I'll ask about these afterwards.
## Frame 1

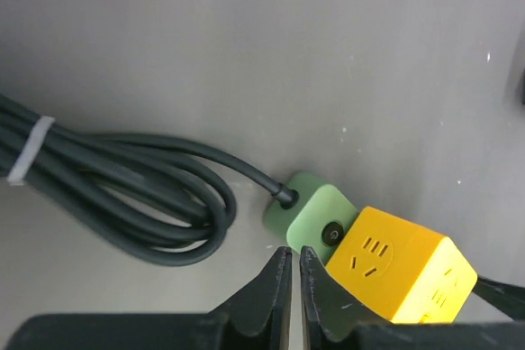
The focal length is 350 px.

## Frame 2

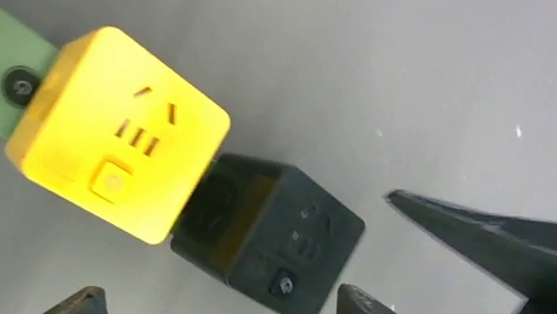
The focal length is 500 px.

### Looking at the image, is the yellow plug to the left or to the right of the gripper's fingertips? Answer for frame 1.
right

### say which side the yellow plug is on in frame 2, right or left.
left

